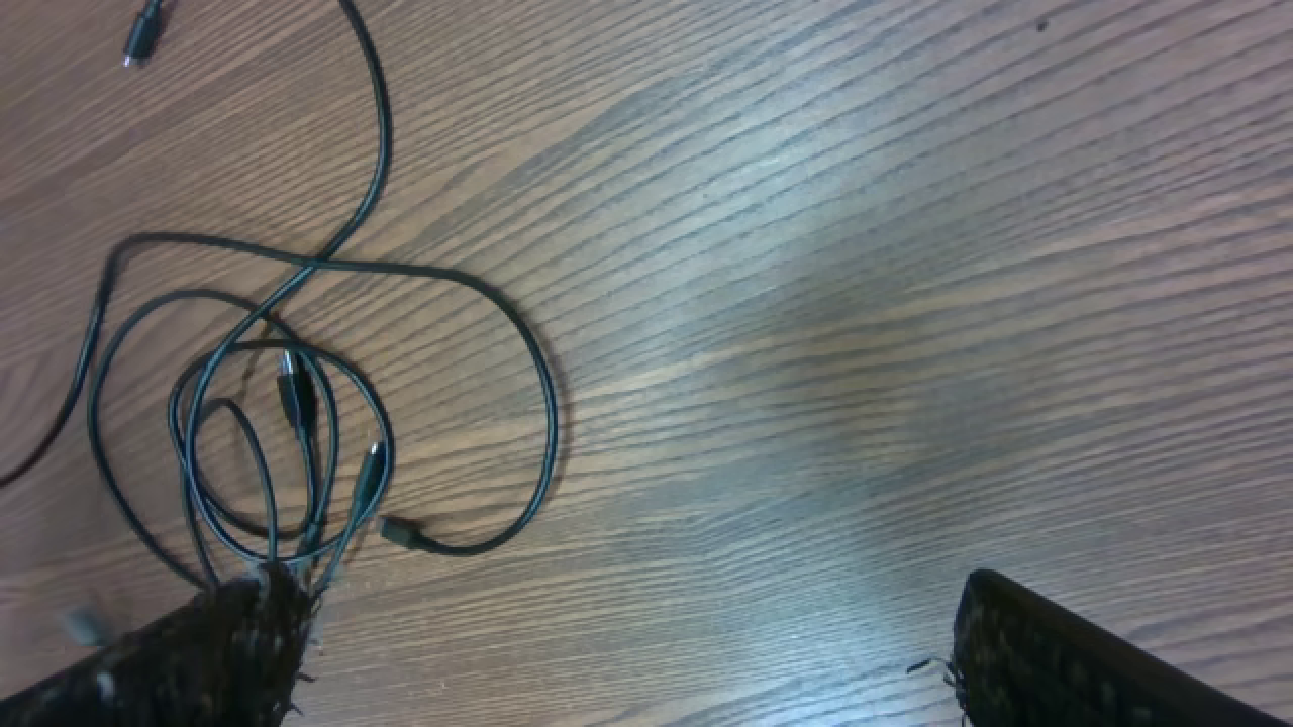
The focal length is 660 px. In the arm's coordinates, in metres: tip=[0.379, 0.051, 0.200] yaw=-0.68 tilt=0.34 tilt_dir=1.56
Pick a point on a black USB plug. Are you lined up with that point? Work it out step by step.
Black USB plug: pixel (142, 41)
Going straight down, the gripper lands at: (741, 365)
Gap right in the picture ≈ -0.311 m
Gap up in the picture ≈ 0.157 m
Picture right, in the arm's axes = (cos(yaw), sin(yaw)) = (cos(-0.68), sin(-0.68)) = (0.778, -0.629)
Picture up, in the arm's axes = (-sin(yaw), cos(yaw)) = (0.629, 0.778)
Move = gap right × picture right + gap up × picture up = -0.311 × (0.778, -0.629) + 0.157 × (0.629, 0.778) = (-0.143, 0.318) m
Goal = tip + move = (0.379, 0.051) + (-0.143, 0.318) = (0.236, 0.369) m
Length of the move = √((-0.143)² + 0.318²) = 0.349 m
Lined up (within 0.02 m)? 0.349 ≥ 0.02, so no
